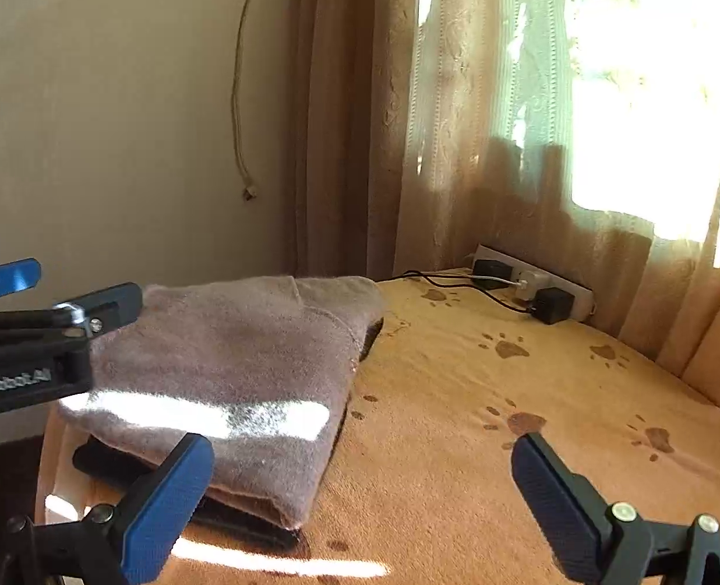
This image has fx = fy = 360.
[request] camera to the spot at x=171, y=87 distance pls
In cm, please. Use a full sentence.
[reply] Along the camera's viewing axis, the spot at x=171, y=87 is 70.0 cm out.
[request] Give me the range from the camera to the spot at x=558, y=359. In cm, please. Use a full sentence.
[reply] The z-distance from the camera to the spot at x=558, y=359 is 39.0 cm.
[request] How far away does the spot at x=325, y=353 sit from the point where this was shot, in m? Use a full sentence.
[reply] The camera is separated from the spot at x=325, y=353 by 0.242 m.
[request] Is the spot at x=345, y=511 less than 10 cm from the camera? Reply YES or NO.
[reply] NO
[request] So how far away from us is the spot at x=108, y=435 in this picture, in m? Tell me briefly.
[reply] The spot at x=108, y=435 sits 0.165 m from the camera.
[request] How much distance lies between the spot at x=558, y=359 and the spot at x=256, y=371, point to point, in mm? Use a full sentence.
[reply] In the real scene, the spot at x=558, y=359 and the spot at x=256, y=371 are separated by 359 mm, point to point.
